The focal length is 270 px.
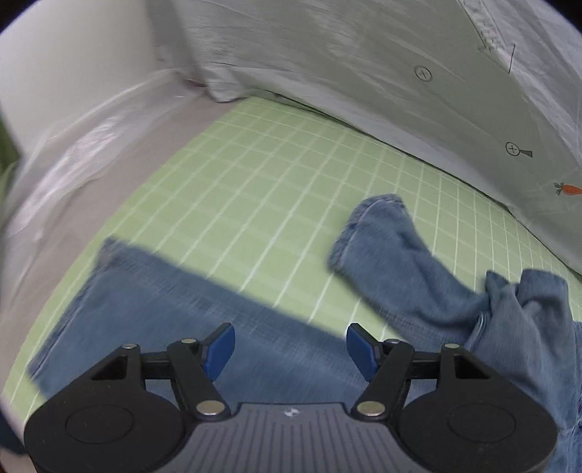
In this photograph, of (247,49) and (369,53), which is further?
(247,49)

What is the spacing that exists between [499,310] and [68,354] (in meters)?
0.47

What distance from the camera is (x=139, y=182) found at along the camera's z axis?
34.0 cm

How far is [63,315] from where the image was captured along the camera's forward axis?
0.780 feet

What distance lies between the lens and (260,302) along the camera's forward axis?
0.876 feet

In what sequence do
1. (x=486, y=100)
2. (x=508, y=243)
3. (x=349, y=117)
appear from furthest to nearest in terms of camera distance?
1. (x=349, y=117)
2. (x=508, y=243)
3. (x=486, y=100)

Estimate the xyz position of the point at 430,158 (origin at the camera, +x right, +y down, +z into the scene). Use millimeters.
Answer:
(248, -200, 412)

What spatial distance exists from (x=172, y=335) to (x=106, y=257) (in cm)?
13.1

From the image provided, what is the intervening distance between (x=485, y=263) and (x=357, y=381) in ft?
0.89

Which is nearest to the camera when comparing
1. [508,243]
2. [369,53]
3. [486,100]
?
[486,100]

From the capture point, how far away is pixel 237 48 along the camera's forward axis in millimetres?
391

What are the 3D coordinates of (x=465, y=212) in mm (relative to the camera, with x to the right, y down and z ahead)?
(286, -98, 377)

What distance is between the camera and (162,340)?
238 millimetres

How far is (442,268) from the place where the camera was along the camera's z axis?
0.977 ft

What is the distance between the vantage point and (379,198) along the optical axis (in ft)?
1.10

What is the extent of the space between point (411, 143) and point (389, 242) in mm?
238

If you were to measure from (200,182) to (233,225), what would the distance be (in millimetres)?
90

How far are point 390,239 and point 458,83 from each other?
0.27 m

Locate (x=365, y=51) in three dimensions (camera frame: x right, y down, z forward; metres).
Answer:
(0.117, -0.341, 0.313)

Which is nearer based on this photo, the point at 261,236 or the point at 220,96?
the point at 261,236

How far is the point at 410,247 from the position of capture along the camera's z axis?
1.021 ft

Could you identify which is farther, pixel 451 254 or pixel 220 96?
pixel 220 96

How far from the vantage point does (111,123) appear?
382 mm
